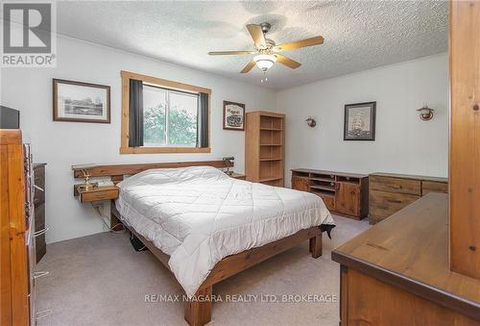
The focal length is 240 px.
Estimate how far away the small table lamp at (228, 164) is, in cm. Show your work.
Opposite edges: (228, 156), (228, 175)
Physical size ~ 38.1 cm
Apparent size = 175 - 156 = 19 px
Depth = focal length * physical size / apparent size = 240 * 38.1 / 19 = 481.3 cm
